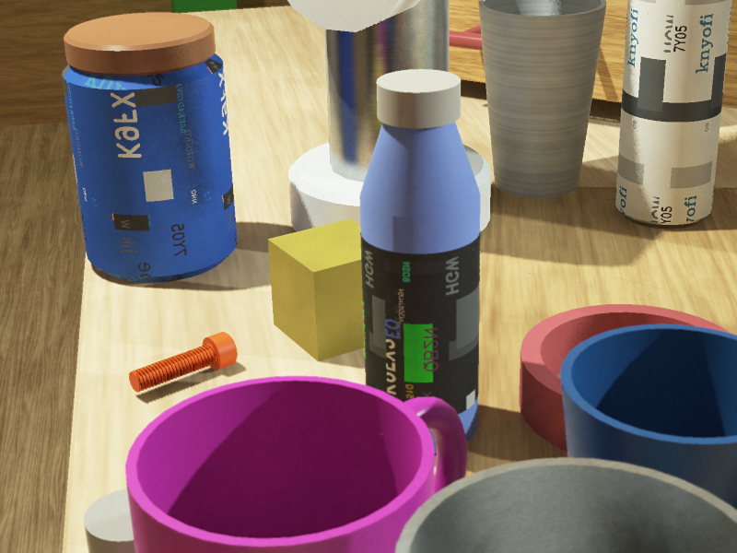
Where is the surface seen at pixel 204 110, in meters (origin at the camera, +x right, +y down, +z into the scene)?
(-0.081, -0.082, 0.605)

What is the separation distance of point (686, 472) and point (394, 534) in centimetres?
8.0

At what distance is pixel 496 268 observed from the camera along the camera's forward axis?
63.0 centimetres

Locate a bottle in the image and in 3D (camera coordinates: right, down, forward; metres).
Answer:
[421, 248], at (0.019, -0.010, 0.438)

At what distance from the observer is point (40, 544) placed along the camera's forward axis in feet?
5.425

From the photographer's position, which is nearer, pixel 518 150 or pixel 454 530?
pixel 454 530

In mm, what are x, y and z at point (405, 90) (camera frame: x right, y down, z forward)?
(13, -65, 424)

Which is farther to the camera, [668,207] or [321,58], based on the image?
[321,58]

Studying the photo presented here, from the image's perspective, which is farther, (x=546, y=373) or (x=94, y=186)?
(x=94, y=186)

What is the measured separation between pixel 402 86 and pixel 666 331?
0.419 feet

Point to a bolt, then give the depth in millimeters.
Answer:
[187, 362], 532 millimeters

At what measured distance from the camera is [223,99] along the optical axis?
62.1 centimetres

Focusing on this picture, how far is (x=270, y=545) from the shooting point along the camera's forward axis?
294 millimetres

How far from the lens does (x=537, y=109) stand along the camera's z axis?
69.1 centimetres

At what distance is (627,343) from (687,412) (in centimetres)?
3.1

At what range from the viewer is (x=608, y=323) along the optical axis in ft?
1.739

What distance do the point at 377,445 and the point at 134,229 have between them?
0.287 metres

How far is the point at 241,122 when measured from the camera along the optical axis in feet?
2.882

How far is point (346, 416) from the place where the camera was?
367 mm
